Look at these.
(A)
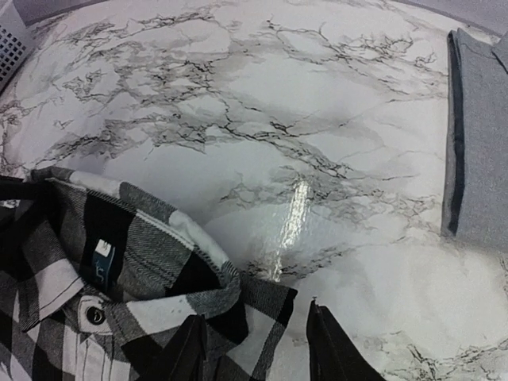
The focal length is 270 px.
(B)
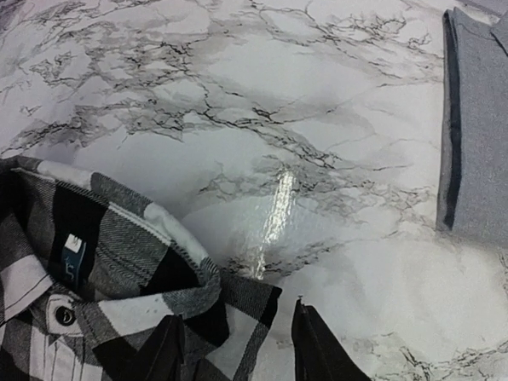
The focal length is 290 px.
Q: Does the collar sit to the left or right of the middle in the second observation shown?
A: left
